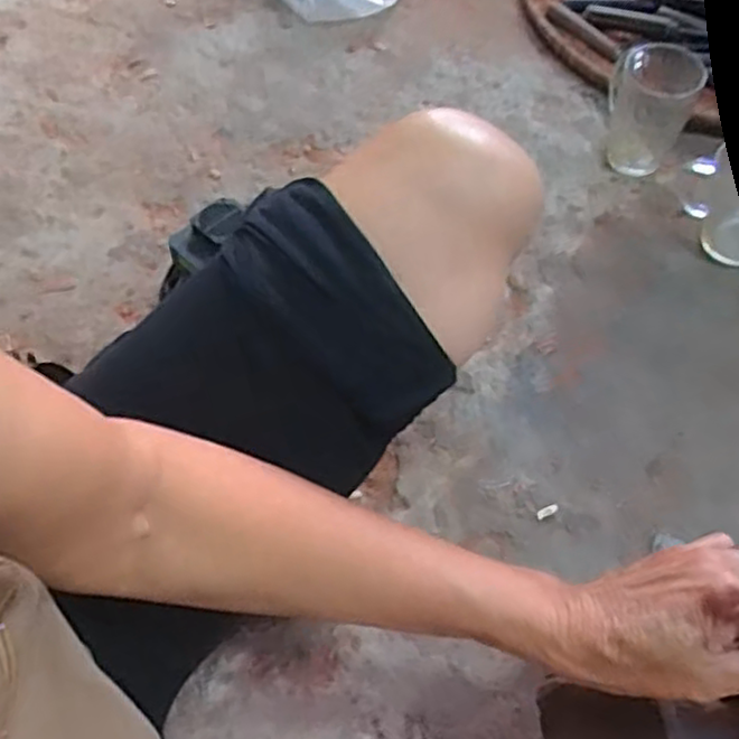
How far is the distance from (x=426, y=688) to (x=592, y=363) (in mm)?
318

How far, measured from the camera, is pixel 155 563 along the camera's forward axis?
13.61 inches

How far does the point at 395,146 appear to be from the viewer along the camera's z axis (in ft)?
1.283

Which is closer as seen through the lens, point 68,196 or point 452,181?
point 452,181

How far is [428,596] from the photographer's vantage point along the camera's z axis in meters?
0.359

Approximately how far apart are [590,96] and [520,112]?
0.080 metres

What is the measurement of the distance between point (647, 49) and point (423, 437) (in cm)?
42.8

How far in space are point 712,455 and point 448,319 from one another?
1.277ft

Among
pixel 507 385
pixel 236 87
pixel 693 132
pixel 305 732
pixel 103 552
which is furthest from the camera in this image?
pixel 236 87

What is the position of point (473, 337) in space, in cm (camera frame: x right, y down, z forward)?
(5.3, -1.6, 39.8)

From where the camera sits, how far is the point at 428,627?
367 mm

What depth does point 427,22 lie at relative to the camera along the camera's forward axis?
36.72 inches

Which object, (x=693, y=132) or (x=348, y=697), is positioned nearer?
(x=348, y=697)

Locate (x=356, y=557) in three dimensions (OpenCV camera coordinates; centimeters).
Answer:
(-0.6, 8.5, 35.2)

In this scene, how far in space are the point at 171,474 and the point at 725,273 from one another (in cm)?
59.9

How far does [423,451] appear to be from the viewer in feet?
2.244

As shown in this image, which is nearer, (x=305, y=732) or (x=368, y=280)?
(x=368, y=280)

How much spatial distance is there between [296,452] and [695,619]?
20.6 cm

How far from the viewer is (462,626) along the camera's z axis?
366 millimetres

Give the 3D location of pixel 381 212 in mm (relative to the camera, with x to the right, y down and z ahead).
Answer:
(6, -78, 382)

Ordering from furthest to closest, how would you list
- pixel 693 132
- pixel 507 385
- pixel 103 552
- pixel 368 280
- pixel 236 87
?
pixel 236 87 > pixel 693 132 > pixel 507 385 > pixel 368 280 > pixel 103 552

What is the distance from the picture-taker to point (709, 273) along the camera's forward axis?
73.9cm

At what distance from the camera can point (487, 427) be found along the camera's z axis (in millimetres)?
689
